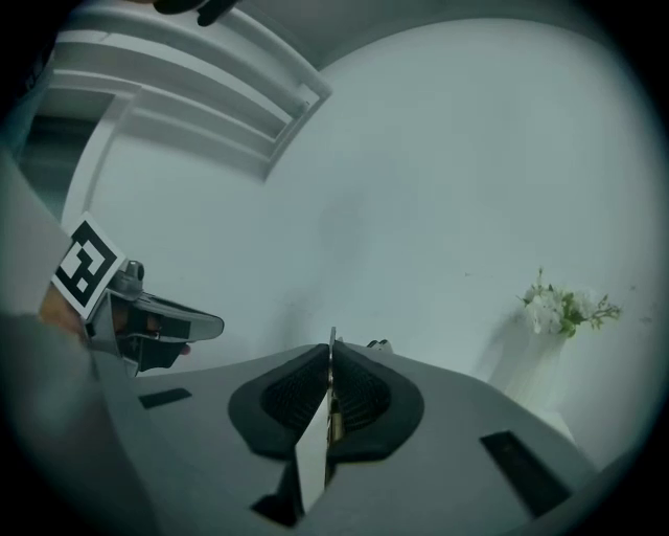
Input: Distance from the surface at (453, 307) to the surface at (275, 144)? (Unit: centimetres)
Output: 129 centimetres
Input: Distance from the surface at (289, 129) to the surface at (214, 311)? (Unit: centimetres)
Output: 118 centimetres
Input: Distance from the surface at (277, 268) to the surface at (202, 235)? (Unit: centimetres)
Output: 45 centimetres
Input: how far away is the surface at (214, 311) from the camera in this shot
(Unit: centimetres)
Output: 72 centimetres
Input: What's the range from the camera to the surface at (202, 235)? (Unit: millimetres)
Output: 669 millimetres
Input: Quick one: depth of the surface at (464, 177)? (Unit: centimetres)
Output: 31 centimetres
